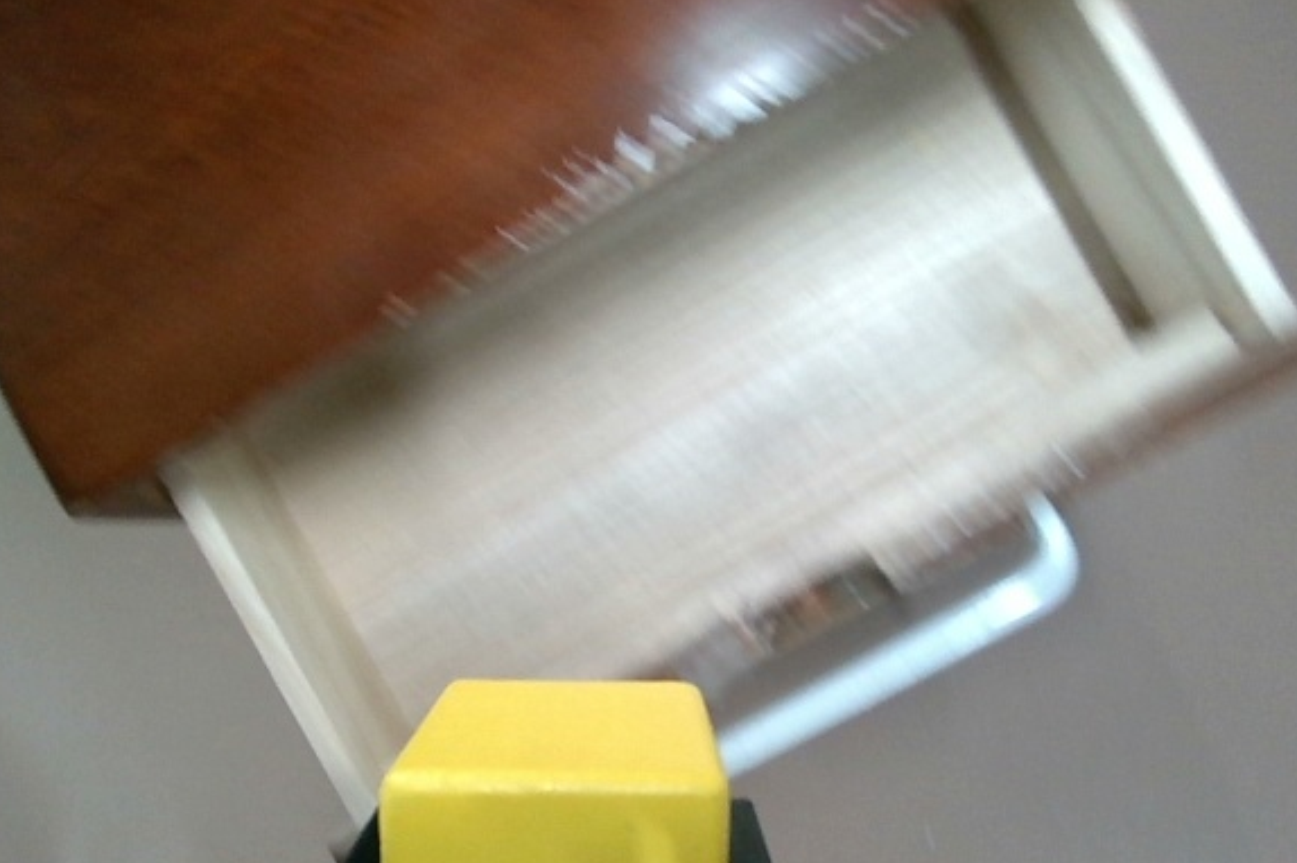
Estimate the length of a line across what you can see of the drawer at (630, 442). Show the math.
True size ≈ 33.4 cm
Opposite edges: (261, 649), (1192, 129)
Apparent size = √((1192 − 261)² + (649 − 129)²) = 1066 px
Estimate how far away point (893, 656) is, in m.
0.279
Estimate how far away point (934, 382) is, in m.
0.309
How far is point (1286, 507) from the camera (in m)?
0.408
